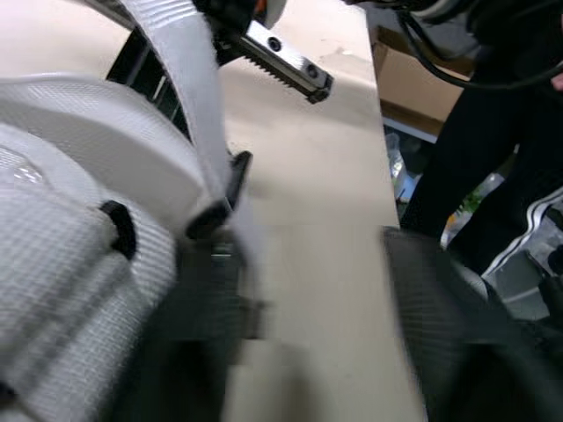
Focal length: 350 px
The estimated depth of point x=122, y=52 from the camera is 10.9 centimeters.
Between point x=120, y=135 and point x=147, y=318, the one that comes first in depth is point x=147, y=318.
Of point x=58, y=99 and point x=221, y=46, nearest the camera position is point x=58, y=99.
